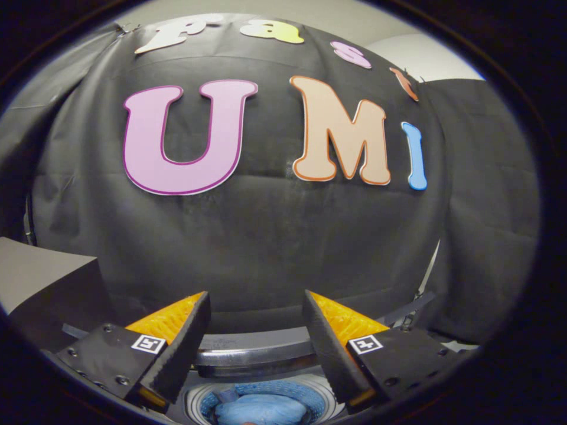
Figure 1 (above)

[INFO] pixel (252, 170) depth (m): 0.38
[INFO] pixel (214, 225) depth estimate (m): 0.38
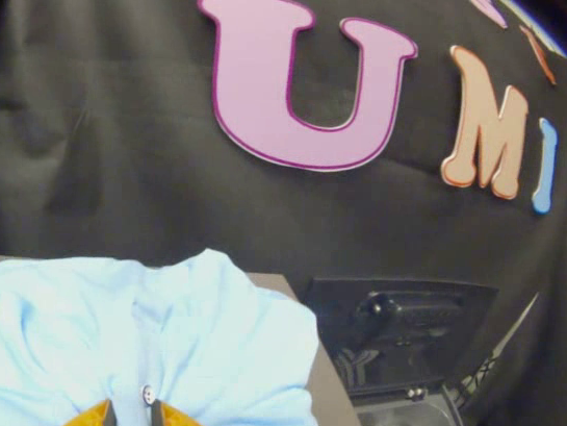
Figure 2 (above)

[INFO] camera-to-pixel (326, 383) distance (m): 0.20
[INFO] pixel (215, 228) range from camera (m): 0.52
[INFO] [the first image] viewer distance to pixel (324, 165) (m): 0.40
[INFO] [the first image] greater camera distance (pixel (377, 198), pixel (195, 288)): pixel (377, 198)
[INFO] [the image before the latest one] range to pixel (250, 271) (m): 0.41
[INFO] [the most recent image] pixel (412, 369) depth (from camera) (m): 0.45
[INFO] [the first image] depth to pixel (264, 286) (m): 0.43
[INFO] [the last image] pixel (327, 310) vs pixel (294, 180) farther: pixel (294, 180)
